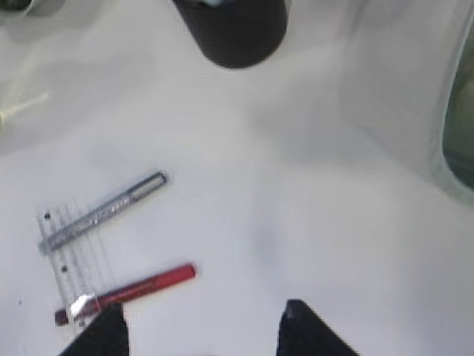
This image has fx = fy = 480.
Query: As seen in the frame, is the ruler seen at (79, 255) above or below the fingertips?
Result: Above.
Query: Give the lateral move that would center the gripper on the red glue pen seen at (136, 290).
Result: 4.9 cm left.
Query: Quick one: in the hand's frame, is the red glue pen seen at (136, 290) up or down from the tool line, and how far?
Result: 14.5 cm down.
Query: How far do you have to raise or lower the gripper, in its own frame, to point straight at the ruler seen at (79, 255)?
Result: 13.2 cm down.
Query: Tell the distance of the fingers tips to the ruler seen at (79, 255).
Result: 31.6 cm.
